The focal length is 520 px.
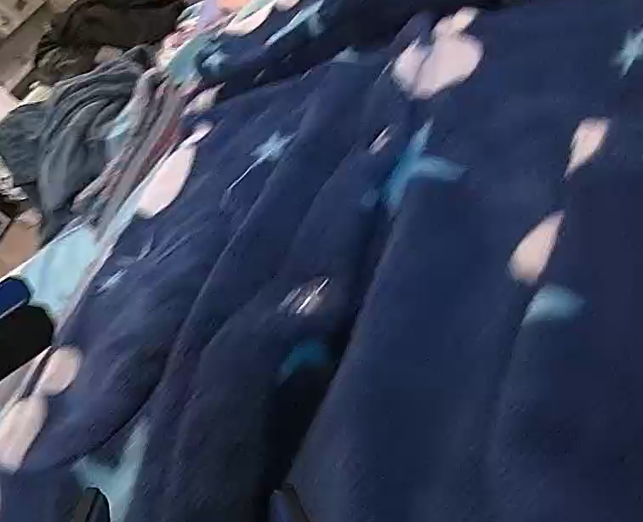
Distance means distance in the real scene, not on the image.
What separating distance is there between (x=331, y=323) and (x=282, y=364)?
2.1 cm

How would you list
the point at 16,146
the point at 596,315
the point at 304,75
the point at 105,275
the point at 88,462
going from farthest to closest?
the point at 16,146 → the point at 304,75 → the point at 105,275 → the point at 88,462 → the point at 596,315

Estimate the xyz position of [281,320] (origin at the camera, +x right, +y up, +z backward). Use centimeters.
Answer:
(-1.3, -1.9, -16.9)

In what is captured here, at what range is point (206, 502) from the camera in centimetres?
13.2

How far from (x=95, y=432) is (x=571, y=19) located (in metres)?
0.298

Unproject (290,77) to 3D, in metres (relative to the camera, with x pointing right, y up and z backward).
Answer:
(-0.016, 0.129, -0.354)

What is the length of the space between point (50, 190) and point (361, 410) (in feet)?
3.454

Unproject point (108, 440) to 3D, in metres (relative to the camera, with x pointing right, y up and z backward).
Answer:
(-0.083, -0.070, -0.186)

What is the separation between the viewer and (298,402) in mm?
154

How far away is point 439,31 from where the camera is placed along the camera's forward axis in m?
0.275

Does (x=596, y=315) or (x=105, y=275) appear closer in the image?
(x=596, y=315)

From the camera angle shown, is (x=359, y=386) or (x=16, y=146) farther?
(x=16, y=146)

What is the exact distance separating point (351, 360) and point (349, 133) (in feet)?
0.435

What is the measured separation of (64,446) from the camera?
7.73 inches

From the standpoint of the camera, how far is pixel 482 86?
0.221m

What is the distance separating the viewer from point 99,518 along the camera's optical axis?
0.087 meters

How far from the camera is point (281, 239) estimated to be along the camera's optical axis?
205 mm

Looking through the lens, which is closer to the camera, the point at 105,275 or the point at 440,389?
the point at 440,389

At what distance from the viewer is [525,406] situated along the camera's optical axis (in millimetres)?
115

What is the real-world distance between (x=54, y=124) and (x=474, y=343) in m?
1.117

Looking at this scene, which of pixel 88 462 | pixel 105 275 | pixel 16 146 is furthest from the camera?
pixel 16 146

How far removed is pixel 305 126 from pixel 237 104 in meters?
0.123

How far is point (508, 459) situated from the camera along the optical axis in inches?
4.23
